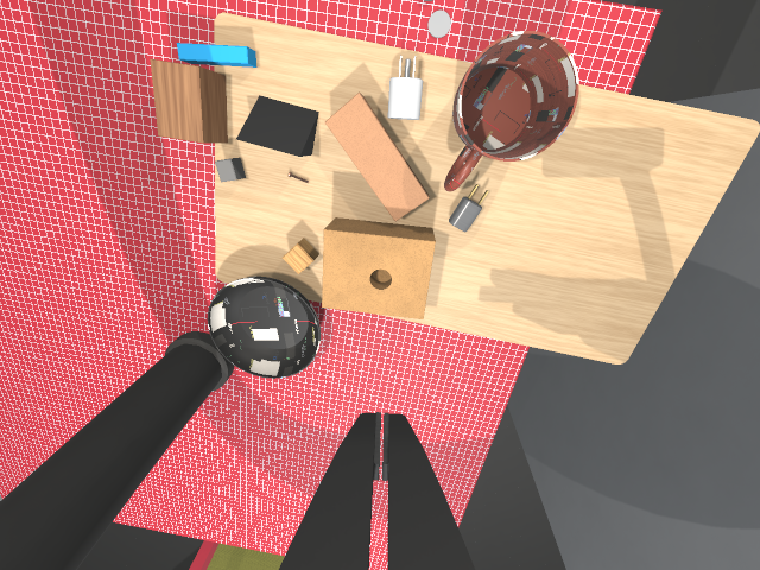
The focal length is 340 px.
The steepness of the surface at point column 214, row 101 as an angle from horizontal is 90°.
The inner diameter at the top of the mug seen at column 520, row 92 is 81 mm.
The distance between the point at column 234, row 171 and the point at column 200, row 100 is 69 mm.
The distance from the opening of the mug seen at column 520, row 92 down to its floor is 89 mm.
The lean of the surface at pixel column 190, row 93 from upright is 90°.
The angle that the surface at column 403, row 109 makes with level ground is 1°.
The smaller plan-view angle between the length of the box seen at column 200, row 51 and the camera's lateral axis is 3°.
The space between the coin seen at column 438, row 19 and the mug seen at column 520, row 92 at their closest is 42 mm.
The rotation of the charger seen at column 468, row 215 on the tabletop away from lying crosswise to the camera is 61°.
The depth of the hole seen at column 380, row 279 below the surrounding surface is 21 mm.
